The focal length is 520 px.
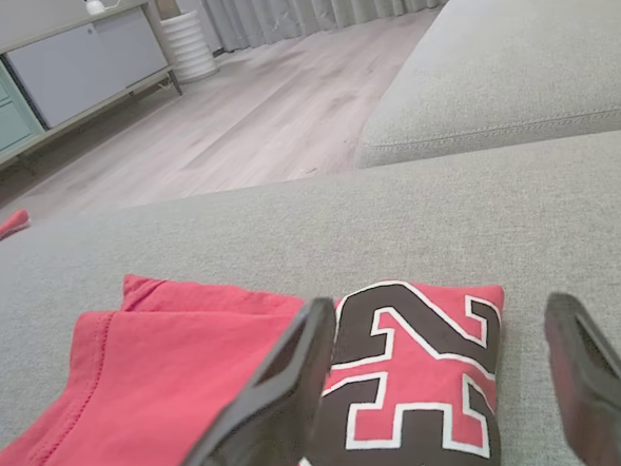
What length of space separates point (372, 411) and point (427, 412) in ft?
0.064

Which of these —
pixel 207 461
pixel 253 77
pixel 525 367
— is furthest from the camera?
pixel 253 77

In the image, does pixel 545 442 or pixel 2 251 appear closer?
pixel 545 442

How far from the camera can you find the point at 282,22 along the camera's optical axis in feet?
13.005

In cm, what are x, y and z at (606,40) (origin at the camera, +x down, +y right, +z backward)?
(-24.5, 36.6, -60.2)

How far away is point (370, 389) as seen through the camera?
7.28 inches

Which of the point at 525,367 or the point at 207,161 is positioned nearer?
the point at 525,367

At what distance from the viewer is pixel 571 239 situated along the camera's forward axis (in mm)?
261

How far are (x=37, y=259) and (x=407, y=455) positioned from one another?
1.480 feet

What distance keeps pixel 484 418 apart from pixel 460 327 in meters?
0.040

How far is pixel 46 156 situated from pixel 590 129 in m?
2.781

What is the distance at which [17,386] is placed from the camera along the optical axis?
340 millimetres

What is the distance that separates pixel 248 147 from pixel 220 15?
8.191ft

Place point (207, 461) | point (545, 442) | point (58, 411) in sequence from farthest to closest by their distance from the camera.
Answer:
point (58, 411), point (545, 442), point (207, 461)

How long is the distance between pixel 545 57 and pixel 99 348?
0.588 meters

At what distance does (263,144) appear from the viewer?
1.969 m

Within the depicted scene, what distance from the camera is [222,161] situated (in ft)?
6.328

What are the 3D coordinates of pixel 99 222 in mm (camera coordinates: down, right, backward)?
(-8, -200, -564)

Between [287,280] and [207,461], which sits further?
[287,280]

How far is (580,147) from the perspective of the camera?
14.76 inches

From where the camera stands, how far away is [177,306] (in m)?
0.287

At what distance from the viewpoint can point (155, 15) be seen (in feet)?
10.279

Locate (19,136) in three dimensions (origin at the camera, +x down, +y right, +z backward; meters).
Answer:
(-0.373, -1.120, -2.362)
